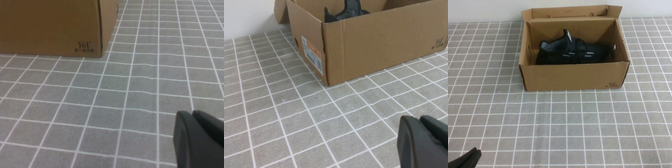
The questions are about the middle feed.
**Question:** Which has the lower depth value, the point at (411, 128) or the point at (433, 116)?
**Answer:** point at (411, 128)

**Question:** Judge whether the white label at (311, 55) lies more than 30cm away from the camera.
**Answer:** yes

**Question:** Please identify which of the point at (384, 87) and the point at (363, 146) is nearest the camera.
**Answer:** point at (363, 146)

**Question:** Give me the depth of the point at (354, 72). Measure in cm. Just the number.
**Answer:** 42

